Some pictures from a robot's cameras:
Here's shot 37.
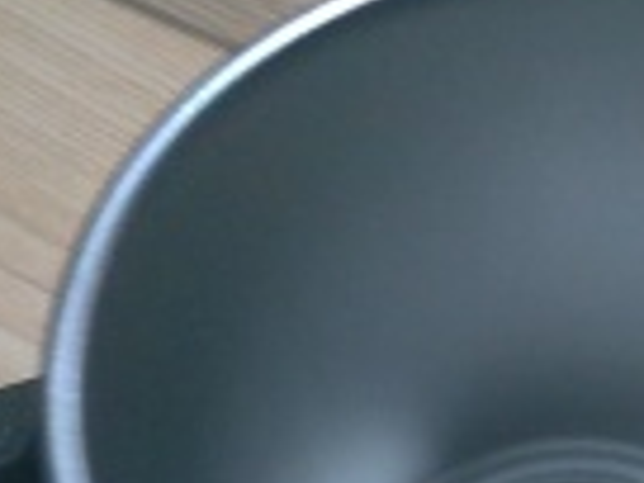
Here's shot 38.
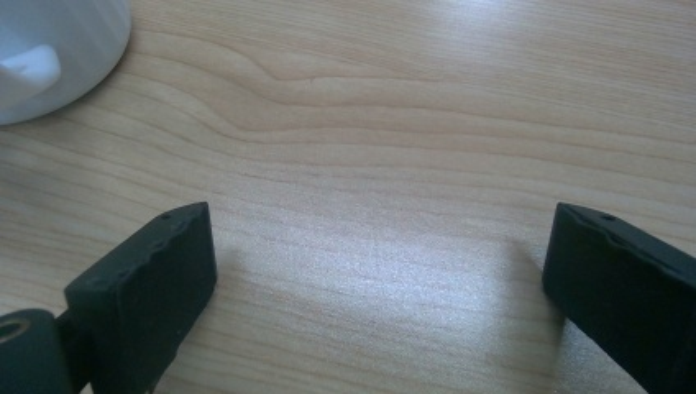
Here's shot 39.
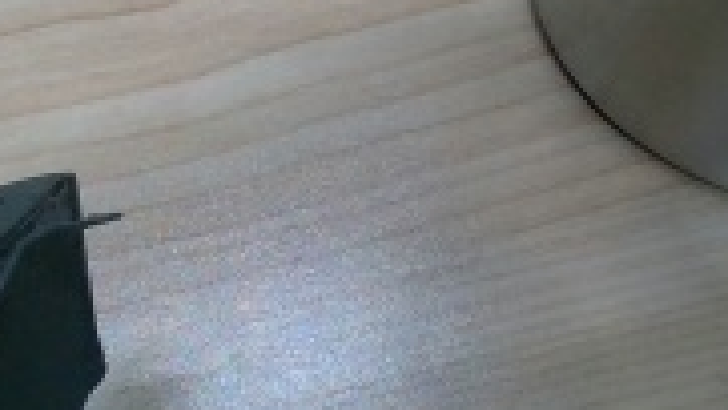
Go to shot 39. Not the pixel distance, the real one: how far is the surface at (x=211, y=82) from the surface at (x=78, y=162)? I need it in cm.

around 2.4 centimetres

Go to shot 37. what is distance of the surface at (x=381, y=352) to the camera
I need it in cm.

around 11.1 centimetres

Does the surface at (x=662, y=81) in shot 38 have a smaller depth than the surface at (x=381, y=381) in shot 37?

no

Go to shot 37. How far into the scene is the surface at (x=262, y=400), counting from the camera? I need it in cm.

around 9.9 centimetres

